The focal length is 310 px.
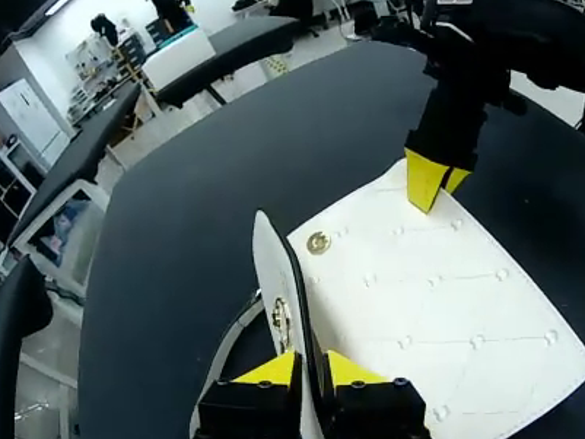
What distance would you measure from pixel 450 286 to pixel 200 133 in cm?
57.3

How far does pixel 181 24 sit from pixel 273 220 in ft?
14.267

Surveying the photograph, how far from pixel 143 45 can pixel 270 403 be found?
5.192m

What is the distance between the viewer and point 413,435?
6.2cm

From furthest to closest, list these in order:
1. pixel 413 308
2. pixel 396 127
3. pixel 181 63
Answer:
pixel 181 63 → pixel 396 127 → pixel 413 308

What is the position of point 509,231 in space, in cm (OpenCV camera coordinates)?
(18.0, 0.6, 21.1)

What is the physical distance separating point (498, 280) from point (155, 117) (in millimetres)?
4972

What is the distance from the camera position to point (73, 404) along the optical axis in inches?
47.69

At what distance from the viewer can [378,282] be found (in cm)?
17.9

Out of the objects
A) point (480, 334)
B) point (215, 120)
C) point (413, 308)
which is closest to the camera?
point (480, 334)

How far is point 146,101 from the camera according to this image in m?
4.157

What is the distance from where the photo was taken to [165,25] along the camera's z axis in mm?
3514

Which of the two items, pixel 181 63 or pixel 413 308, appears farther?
pixel 181 63

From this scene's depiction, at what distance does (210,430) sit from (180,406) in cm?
20.6

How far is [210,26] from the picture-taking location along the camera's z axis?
4.198 meters

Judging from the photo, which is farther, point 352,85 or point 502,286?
point 352,85

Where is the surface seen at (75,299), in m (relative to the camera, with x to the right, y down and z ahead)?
(-0.845, 0.286, 0.946)

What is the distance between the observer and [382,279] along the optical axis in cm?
17.9

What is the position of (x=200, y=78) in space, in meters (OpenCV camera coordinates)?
(-0.416, -0.640, 1.245)

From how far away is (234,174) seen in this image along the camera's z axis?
43.1cm

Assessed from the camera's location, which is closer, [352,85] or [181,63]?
[352,85]

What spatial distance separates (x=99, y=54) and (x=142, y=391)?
17.794 ft

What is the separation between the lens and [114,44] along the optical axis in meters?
3.624
